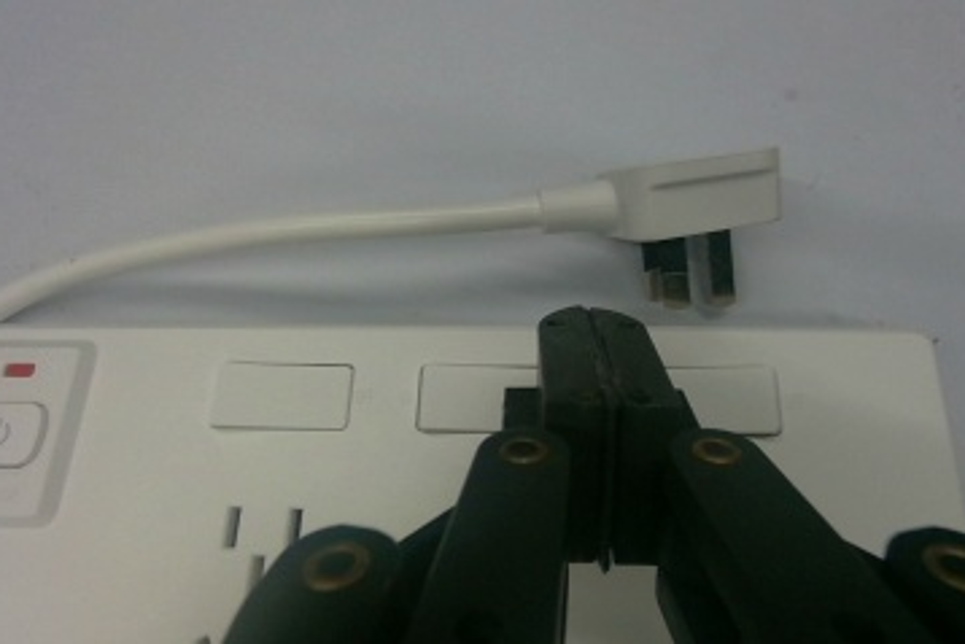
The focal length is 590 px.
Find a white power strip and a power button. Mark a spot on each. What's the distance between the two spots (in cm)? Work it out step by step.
White power strip: pixel (173, 448), depth: about 12.2 cm
Power button: pixel (1, 424), depth: about 12.2 cm
Offset in the image plane: about 3.7 cm
Depth offset = 12.2 - 12.2 = 0.0 cm
Total distance = sqrt(offset in the image plane^2 + depth offset^2) = sqrt(3.7^2 + 0.0^2) = 3.7 cm
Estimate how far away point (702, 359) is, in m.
0.122
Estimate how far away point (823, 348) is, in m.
0.122
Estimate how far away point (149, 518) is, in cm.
11.8
